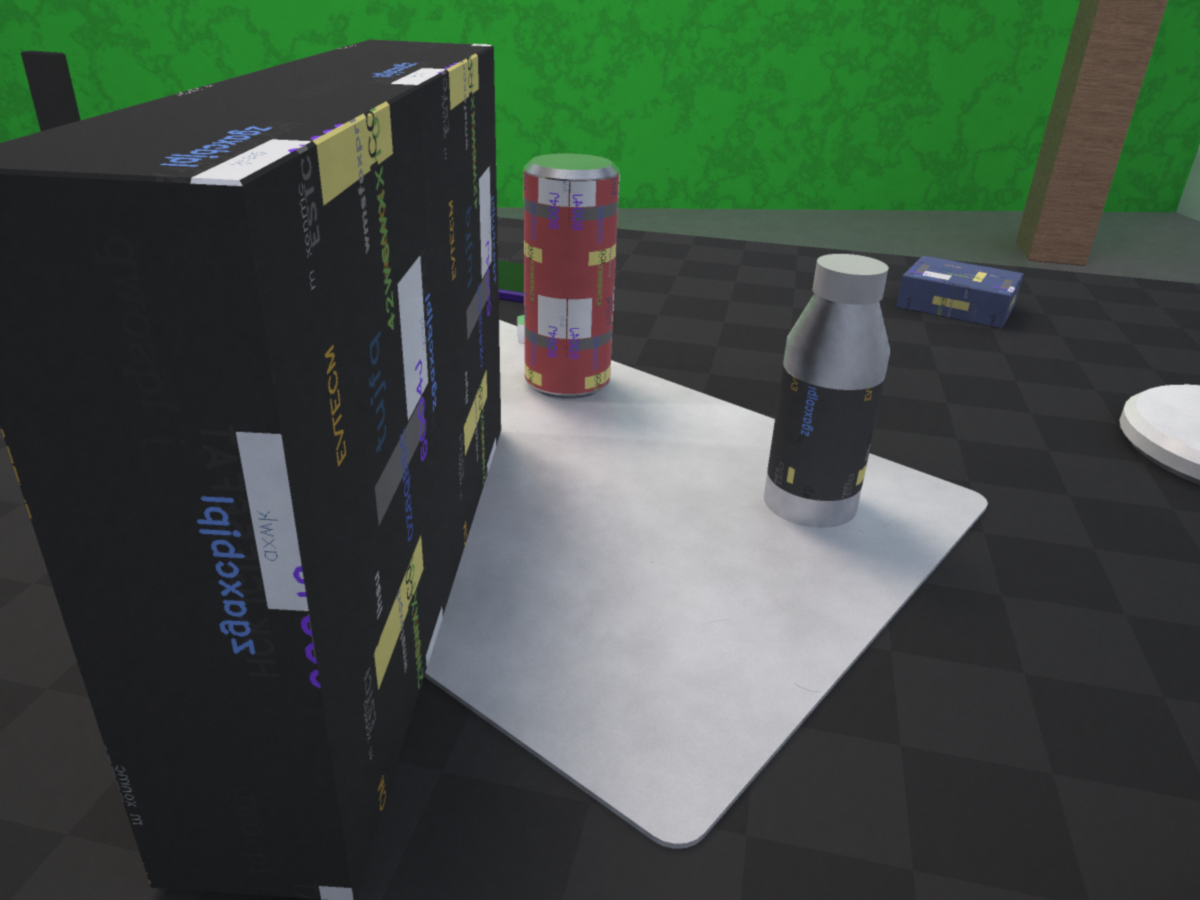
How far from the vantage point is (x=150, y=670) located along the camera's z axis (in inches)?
8.18

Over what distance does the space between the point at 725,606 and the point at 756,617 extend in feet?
0.044

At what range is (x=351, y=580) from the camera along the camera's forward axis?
22.8cm

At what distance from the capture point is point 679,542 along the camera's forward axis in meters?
0.406

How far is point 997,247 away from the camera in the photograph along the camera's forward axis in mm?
3459

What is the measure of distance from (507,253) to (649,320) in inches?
7.80

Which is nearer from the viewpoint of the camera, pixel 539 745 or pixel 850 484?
pixel 539 745

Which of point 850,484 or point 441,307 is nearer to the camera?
point 441,307

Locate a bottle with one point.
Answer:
(829, 395)

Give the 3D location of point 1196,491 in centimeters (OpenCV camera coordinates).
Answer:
(31.5, 2.2, 46.9)

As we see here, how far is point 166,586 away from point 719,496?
0.957ft

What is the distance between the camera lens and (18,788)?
27.8 centimetres

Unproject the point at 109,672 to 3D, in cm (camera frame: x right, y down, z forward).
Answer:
(-11.5, 5.2, 20.9)

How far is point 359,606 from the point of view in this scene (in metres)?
0.236

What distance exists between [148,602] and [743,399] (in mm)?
403

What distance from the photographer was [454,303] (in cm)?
34.2

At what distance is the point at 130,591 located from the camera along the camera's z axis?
7.73 inches

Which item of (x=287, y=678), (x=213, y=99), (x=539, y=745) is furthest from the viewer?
(x=539, y=745)
